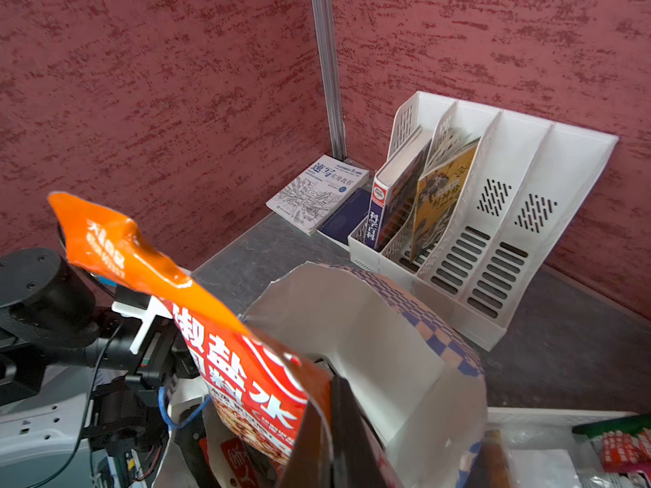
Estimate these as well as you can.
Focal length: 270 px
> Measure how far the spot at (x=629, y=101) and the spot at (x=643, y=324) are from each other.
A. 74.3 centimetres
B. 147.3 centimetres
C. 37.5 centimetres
C.
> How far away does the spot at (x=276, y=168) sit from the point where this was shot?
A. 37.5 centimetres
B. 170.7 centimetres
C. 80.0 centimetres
C.
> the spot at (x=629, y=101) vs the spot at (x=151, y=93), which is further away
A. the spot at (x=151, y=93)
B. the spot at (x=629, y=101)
A.
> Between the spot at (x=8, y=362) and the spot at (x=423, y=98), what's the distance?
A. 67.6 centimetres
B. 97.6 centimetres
A.
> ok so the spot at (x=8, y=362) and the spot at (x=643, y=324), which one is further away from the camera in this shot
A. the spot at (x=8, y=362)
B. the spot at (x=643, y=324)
B.
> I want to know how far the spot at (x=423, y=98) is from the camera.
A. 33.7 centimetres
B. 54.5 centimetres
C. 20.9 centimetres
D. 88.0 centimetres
B.
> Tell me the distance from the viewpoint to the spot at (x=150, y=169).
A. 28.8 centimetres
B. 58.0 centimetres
B.
